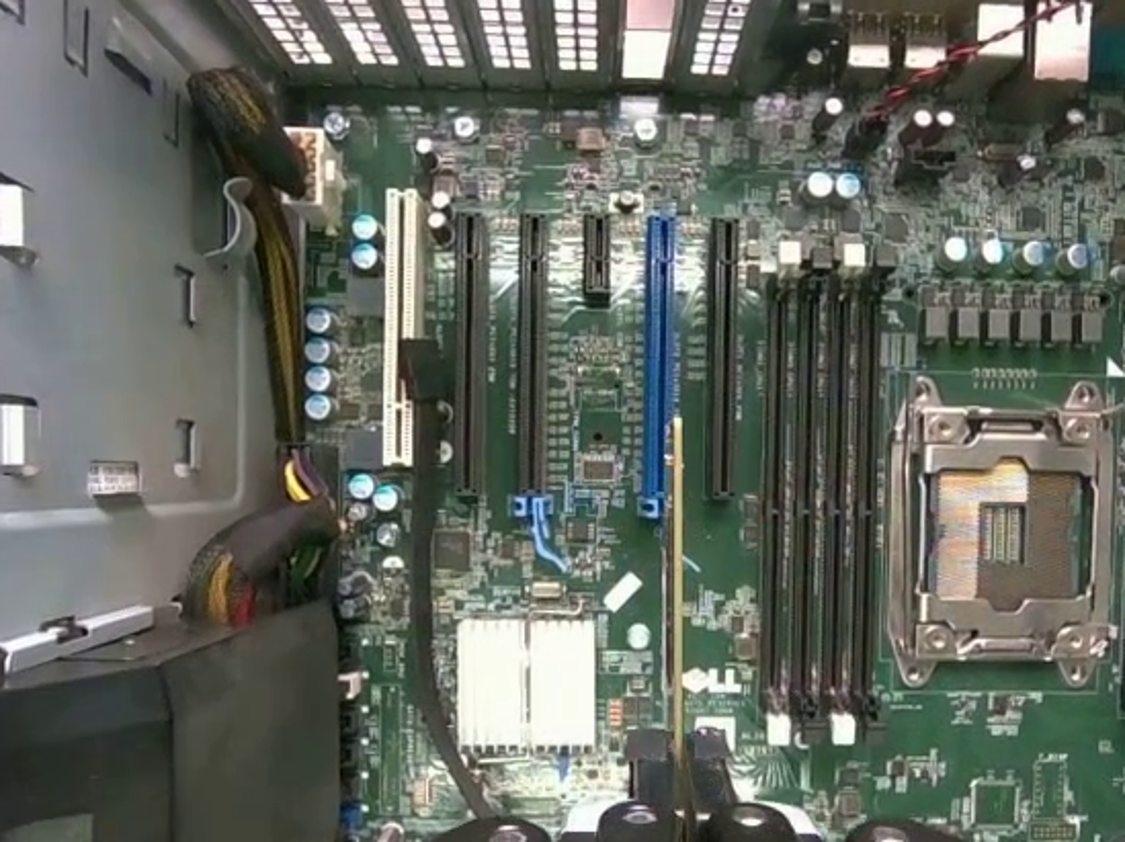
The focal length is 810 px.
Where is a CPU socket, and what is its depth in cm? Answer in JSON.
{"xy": [1003, 492], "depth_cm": 26.6}
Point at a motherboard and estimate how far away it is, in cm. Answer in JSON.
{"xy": [812, 486], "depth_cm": 26.4}
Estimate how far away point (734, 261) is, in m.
0.26
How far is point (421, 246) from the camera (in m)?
0.25
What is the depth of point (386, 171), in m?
0.26
